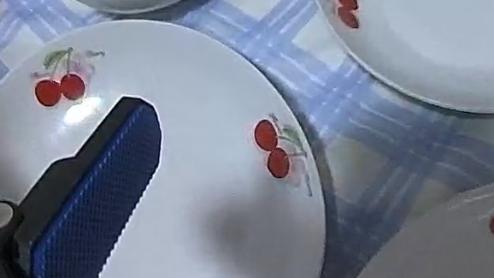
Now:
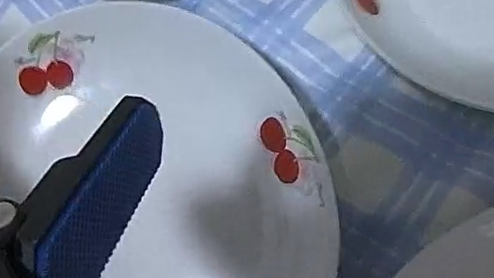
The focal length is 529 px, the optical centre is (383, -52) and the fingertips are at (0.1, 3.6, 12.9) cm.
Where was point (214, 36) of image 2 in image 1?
[212, 48]
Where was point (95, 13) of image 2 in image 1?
[102, 31]
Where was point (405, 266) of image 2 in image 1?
[382, 248]
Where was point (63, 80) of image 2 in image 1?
[75, 92]
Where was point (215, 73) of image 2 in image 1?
[213, 80]
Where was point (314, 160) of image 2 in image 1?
[303, 156]
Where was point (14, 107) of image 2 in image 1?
[30, 117]
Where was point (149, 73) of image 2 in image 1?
[154, 82]
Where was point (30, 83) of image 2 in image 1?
[45, 95]
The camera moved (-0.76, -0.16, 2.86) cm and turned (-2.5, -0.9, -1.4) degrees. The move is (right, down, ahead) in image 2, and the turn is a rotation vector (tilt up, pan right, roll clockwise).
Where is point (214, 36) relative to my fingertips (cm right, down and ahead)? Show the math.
Same point in image 1: (212, 48)
Lens distortion: too large to triangulate
Estimated depth ~ 22.3 cm
Right of the camera ~ -7.4 cm
Down from the camera ~ 3.9 cm
From the fingertips = (right, down, depth) - fingertips = (-7.4, 3.9, 22.3) - (0.1, 3.6, 12.9) = (-7.5, 0.3, 9.4) cm
Between the fingers? no
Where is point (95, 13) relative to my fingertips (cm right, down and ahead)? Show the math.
Same point in image 1: (102, 31)
Lens distortion: large, but it mostly cancels out here
Corrected for the turn = (102, 31) rotated by (2.5, 0.9, 1.4) degrees = (112, 0)
Parallax in x = 112 - 95 = 17 px
Pixels from centre = 112 - 383 = -271 px
Depth = (focal length * move right - pixels from centre * move ahead) / parallax = (529 * (-0.76) - (-271) * 2.86) / 17 = (-402.04 - (-775.06)) / 17 = 373.02 / 17 = 21.9 cm
Right of the camera ~ -13.4 cm
Down from the camera ~ 3.0 cm
From the fingertips = (right, down, depth) - fingertips = (-13.4, 3.0, 21.9) - (0.1, 3.6, 12.9) = (-13.5, -0.6, 9.0) cm
Between the fingers? no
